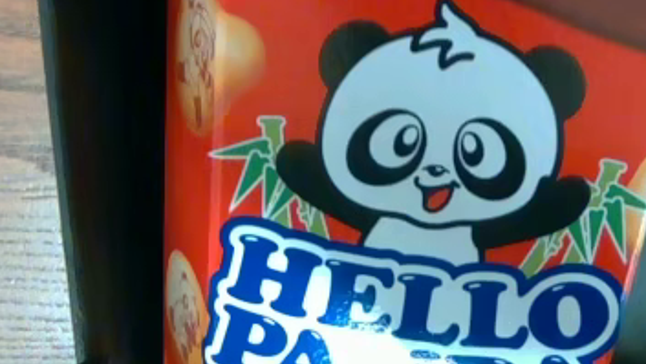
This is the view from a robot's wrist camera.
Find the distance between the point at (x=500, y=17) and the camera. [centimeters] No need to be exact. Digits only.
7
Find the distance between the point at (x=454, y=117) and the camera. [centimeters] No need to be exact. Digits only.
7
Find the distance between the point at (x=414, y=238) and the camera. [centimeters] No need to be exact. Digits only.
8
